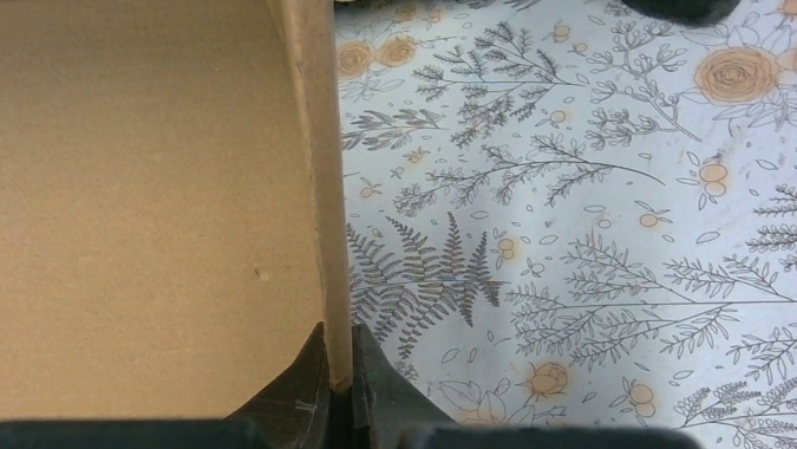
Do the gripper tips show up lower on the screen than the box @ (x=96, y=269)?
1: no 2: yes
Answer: 2
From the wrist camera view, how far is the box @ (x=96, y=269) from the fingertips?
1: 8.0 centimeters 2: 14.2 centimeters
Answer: 1
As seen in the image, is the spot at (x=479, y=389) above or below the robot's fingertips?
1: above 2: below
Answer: 2
